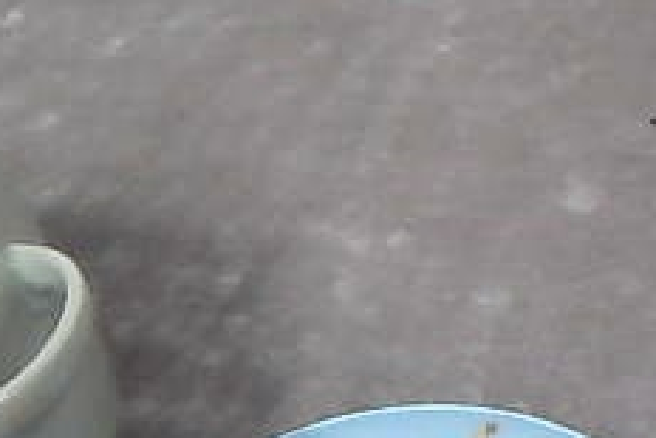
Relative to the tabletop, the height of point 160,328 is 0 mm.
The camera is 327 mm above the tabletop.
